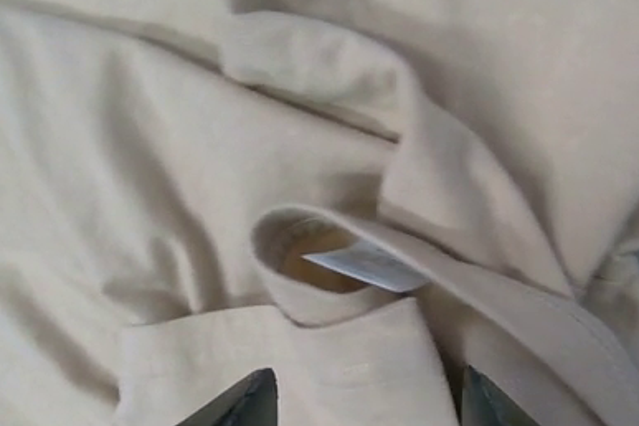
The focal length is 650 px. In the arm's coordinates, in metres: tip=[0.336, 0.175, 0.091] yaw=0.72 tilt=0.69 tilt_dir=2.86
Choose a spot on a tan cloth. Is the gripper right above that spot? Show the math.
Tan cloth: at (85, 213)
Where the gripper would land: (436, 324)
Offset right in the image ≈ -0.169 m
Offset up in the image ≈ 0.017 m
Image right, in the arm's axes = (cos(yaw), sin(yaw)) = (cos(0.72), sin(0.72)) = (0.752, 0.659)
Image up, in the arm's axes = (-sin(yaw), cos(yaw)) = (-0.659, 0.752)
Move = offset right × image right + offset up × image up = -0.169 × (0.752, 0.659) + 0.017 × (-0.659, 0.752) = (-0.138, -0.099) m
Goal = tip + move = (0.336, 0.175) + (-0.138, -0.099) = (0.198, 0.076) m
Distance to move = √((-0.138)² + (-0.099)²) = 0.170 m
Lined up (within 0.02 m)? 0.170 ≥ 0.02, so no
